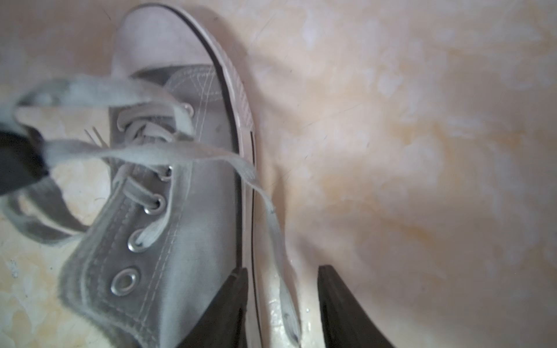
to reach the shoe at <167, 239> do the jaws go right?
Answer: nope
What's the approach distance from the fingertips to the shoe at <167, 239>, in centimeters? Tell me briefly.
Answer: The approach-axis offset between the TCP and the shoe at <167, 239> is 0.8 cm.
